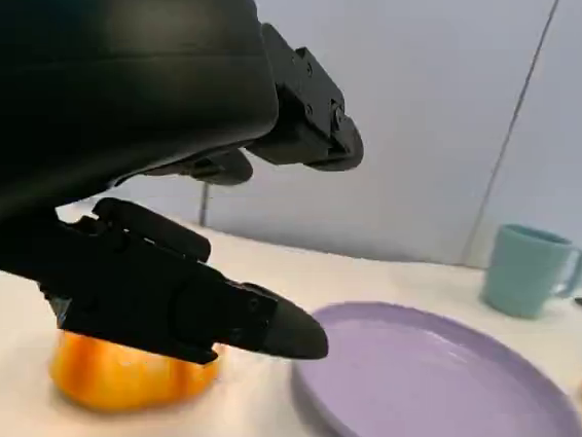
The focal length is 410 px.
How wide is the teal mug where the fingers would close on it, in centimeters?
11.2

